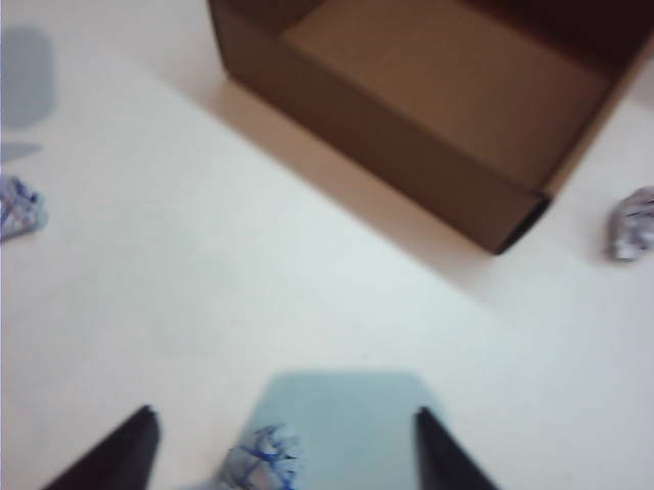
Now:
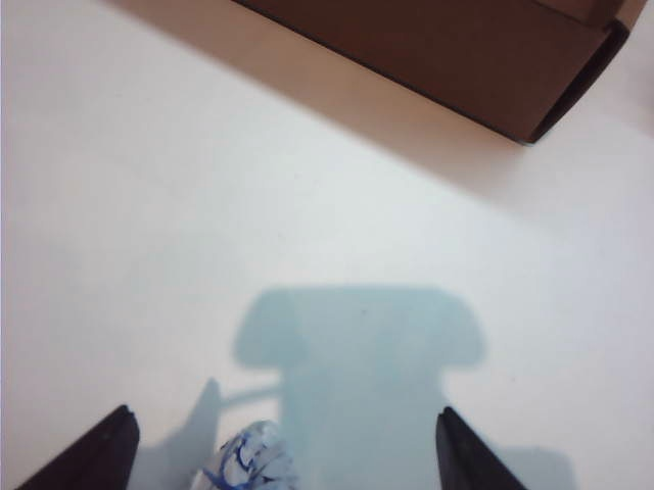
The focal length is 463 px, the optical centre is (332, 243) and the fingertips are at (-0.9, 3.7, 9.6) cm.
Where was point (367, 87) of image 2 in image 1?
[382, 193]
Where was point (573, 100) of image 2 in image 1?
[523, 233]
